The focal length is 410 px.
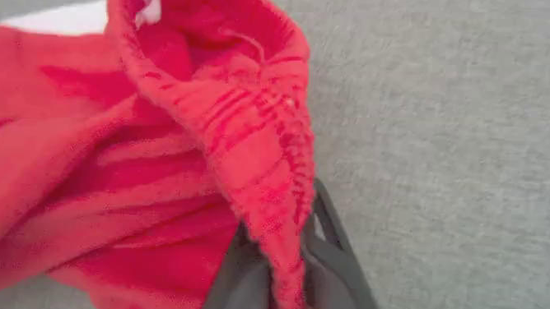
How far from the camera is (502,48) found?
0.15 meters

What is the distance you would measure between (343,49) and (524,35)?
0.224ft

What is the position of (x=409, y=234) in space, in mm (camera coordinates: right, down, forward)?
(45, 27, 137)

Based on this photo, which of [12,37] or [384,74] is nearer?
[384,74]

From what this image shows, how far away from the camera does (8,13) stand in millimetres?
244

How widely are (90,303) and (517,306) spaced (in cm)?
14.9

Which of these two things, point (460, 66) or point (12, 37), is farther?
point (12, 37)

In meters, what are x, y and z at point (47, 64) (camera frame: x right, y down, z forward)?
(-0.102, -0.041, 0.182)

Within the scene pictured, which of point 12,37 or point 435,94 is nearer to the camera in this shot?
point 435,94

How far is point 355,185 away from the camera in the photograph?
14.7 centimetres

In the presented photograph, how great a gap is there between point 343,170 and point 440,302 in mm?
53

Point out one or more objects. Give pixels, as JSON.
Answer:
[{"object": "gathered waistband", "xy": [258, 133]}]

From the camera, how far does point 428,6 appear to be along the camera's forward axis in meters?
0.17

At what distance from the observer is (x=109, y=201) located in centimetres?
14.3

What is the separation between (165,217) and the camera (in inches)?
5.69

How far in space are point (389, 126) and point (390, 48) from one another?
0.04 m

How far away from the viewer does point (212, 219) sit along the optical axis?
140mm

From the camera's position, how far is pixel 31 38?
0.19 m
